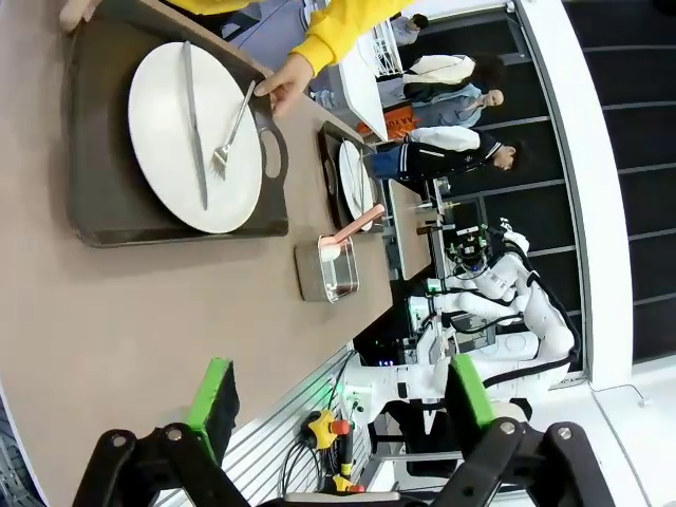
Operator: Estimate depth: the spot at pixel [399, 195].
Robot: 235.8 centimeters
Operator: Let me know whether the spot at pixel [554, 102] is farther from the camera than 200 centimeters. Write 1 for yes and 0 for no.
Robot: 1
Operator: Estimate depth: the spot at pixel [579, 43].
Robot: 385.6 centimeters
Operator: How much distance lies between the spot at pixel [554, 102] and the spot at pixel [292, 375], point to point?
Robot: 509.7 centimeters
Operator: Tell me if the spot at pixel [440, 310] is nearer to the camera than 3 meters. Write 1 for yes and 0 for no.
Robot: 1
